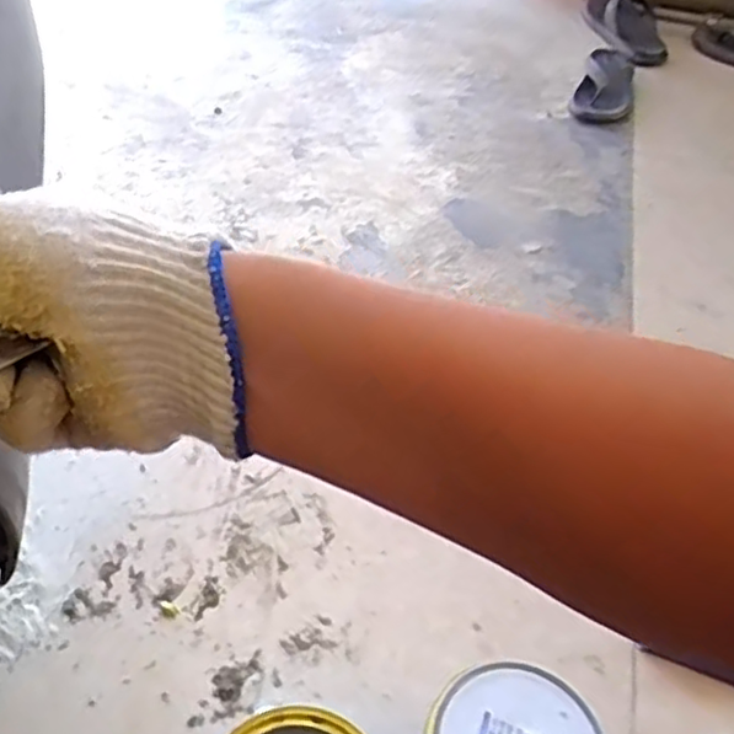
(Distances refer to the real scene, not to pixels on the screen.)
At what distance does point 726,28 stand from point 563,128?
53.5cm

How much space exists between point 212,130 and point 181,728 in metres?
1.06

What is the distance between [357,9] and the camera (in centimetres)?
179.7

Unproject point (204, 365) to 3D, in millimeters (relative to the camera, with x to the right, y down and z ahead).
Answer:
(-54, 0, 265)

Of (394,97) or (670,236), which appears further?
(394,97)

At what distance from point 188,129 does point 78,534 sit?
0.84m

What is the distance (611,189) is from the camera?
143.8 cm

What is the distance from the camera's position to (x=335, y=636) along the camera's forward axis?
34.87 inches

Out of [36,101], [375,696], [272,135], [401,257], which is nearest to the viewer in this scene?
[36,101]

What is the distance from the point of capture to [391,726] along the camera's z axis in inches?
32.91

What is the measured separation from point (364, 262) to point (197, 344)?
1.02 metres

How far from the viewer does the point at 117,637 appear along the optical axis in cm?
86.3

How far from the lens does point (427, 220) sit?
53.05 inches

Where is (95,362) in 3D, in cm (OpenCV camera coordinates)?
(-9.1, -0.2, 26.5)

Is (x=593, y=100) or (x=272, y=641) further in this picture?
(x=593, y=100)

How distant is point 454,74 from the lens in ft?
5.35

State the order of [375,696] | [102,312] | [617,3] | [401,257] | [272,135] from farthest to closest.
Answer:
[617,3], [272,135], [401,257], [375,696], [102,312]

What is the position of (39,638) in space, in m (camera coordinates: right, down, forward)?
(-0.353, 0.293, 0.856)

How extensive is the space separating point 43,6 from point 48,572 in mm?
1441

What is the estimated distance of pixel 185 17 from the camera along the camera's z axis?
1748 millimetres

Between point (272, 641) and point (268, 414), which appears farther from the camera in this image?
point (272, 641)

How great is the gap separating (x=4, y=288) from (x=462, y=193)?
3.956 feet

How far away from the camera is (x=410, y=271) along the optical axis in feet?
4.14
